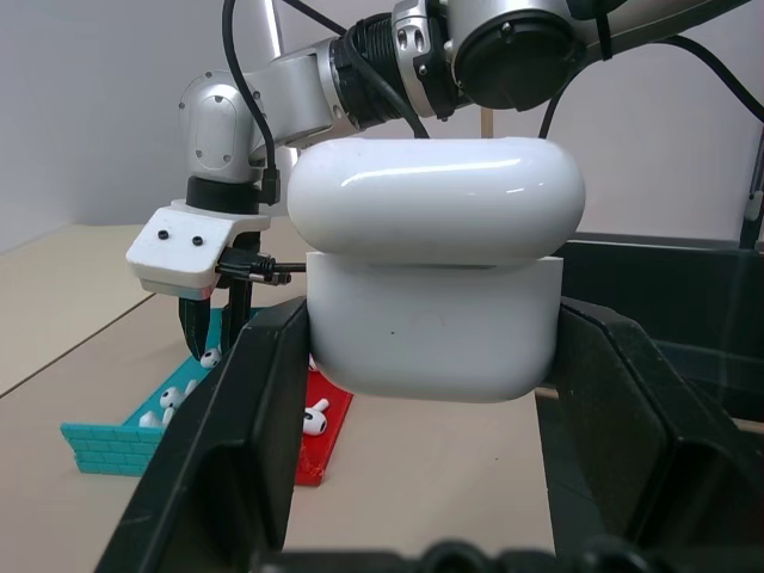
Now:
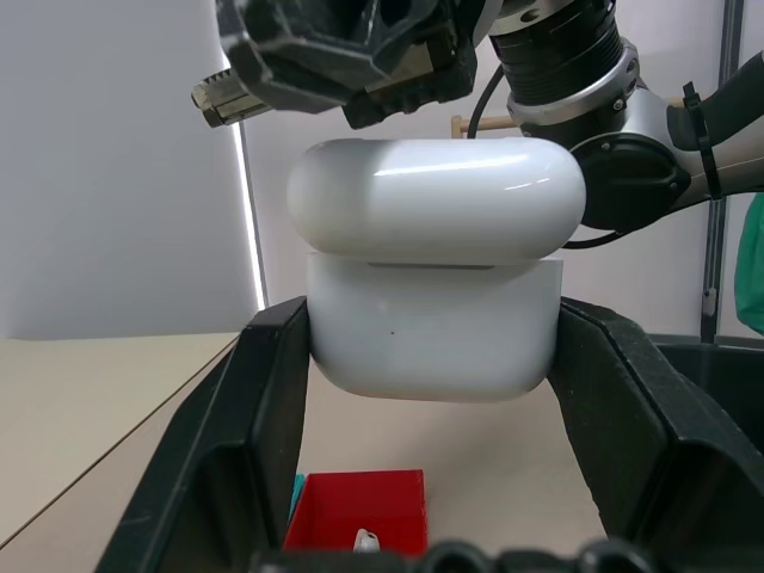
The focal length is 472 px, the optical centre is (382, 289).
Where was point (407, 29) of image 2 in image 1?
on the gripper
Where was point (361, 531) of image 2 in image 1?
hidden
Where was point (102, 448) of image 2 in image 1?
[137, 299]
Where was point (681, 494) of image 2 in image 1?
on the gripper
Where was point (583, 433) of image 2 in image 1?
on the gripper
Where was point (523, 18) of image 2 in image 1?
out of view
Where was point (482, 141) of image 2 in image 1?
on the gripper
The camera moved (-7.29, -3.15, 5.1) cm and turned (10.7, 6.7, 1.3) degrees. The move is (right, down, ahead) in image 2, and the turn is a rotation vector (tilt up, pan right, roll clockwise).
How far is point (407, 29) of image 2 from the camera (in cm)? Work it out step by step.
Same point in image 1: it moves with the camera, so can't triangulate
Estimated depth: about 7.0 cm
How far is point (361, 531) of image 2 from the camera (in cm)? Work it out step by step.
Same point in image 1: hidden, so can't triangulate
Estimated depth: about 26.4 cm
